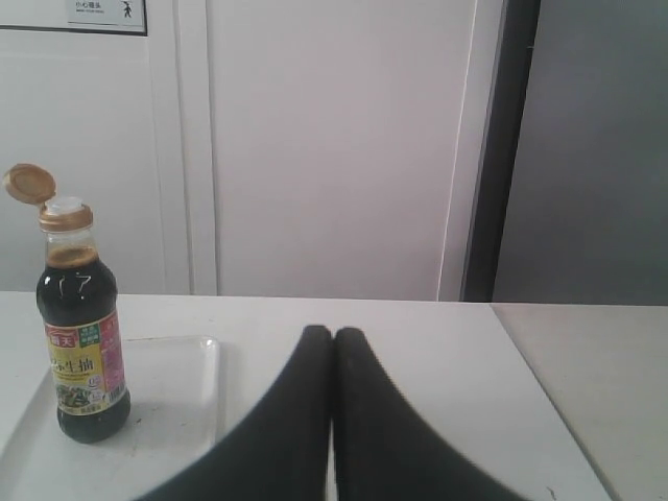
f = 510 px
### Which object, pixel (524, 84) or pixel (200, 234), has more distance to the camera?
pixel (200, 234)

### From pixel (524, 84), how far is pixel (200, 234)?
around 78.2 centimetres

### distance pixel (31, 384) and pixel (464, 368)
around 51.4 centimetres

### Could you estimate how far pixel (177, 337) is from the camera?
around 68.5 centimetres

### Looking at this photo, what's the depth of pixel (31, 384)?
around 59.5 centimetres

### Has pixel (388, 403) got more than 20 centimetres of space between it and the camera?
no

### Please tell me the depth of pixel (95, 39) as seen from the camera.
around 105.5 centimetres

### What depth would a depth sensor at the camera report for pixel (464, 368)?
around 65.2 centimetres

